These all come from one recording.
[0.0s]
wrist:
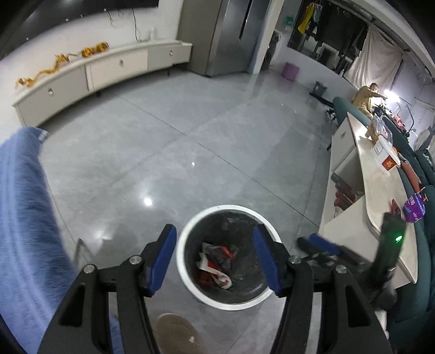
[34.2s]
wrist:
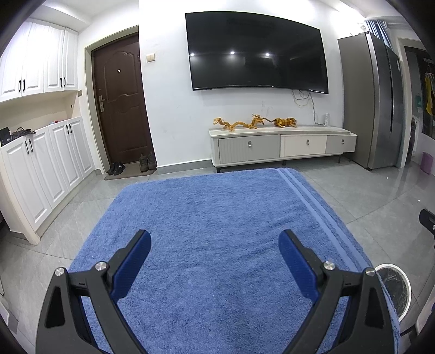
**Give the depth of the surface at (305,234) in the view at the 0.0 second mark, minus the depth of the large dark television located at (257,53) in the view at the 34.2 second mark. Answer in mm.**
-508 mm

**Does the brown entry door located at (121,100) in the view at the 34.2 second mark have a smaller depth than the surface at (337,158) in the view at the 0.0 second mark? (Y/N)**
N

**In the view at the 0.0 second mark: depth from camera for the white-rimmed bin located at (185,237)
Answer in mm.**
About 340 mm

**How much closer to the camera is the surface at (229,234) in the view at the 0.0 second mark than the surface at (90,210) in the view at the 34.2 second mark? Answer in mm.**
808 mm

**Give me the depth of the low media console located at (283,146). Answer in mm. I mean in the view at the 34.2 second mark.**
About 1468 mm

